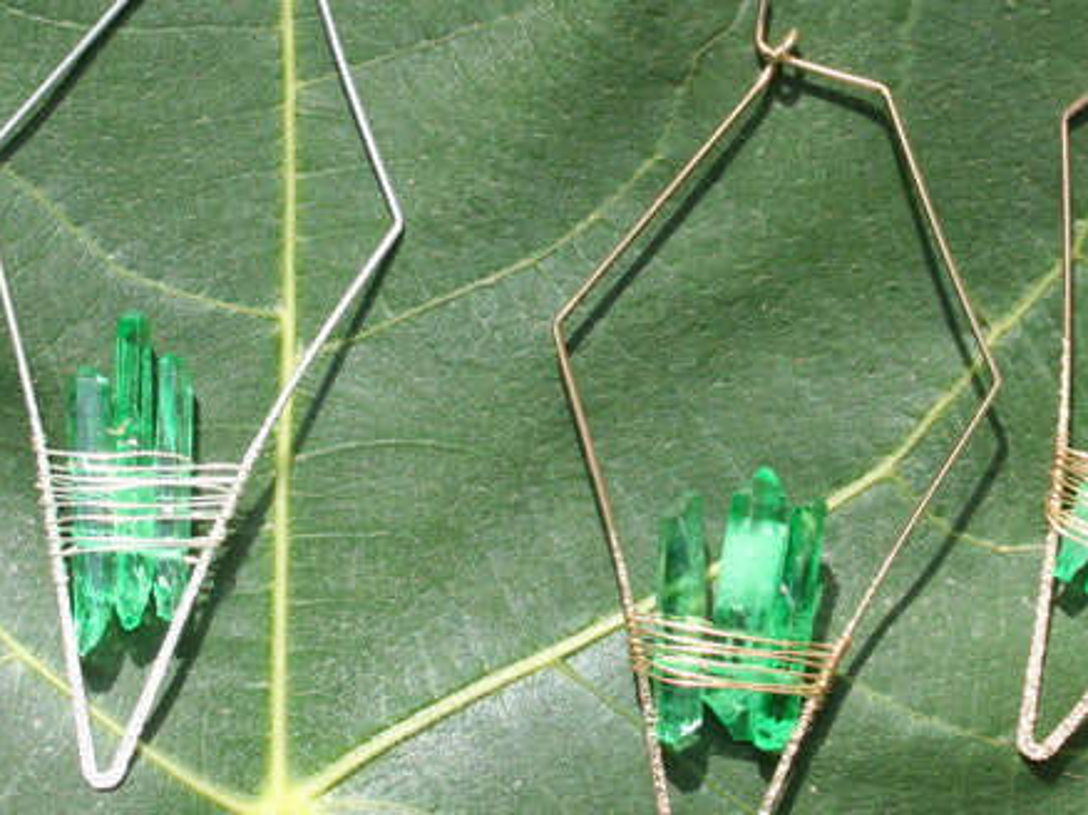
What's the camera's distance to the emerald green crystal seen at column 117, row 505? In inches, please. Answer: Roughly 7.3 inches.
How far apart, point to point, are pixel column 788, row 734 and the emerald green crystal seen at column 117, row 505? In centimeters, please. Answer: Close to 5.5 centimeters.
